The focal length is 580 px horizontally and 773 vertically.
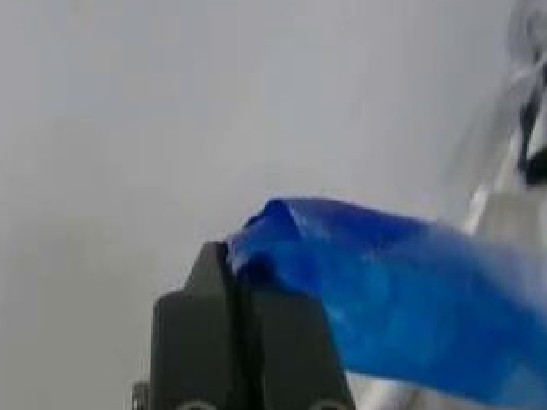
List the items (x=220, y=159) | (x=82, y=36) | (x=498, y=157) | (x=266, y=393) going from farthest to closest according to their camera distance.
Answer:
(x=498, y=157)
(x=220, y=159)
(x=82, y=36)
(x=266, y=393)

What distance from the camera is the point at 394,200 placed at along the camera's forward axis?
412 millimetres

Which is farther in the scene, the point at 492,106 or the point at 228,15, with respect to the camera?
the point at 492,106

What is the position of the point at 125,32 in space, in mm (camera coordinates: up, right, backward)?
(71, -82, -318)

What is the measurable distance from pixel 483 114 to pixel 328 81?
0.112 meters

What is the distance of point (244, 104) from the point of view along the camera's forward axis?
354 mm

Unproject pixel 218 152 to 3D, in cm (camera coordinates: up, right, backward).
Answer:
(2.4, -3.5, -35.8)

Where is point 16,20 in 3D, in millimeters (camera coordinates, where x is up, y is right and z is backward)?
(74, -136, -295)

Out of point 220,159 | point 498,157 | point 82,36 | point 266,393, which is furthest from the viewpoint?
point 498,157

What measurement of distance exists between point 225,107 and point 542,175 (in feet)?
0.662

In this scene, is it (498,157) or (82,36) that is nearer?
(82,36)

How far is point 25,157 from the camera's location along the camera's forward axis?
317 millimetres

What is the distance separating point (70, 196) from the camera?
0.333m

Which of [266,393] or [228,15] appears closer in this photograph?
[266,393]

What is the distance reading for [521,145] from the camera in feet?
1.264

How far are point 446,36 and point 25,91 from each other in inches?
10.02

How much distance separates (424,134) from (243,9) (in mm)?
141

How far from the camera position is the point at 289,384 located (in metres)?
0.097

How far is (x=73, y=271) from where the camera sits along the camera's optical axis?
1.141 ft

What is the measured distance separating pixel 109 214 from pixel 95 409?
0.365ft

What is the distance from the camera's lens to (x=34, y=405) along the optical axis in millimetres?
366

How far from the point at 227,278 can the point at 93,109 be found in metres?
0.227

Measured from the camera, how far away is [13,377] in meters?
0.354
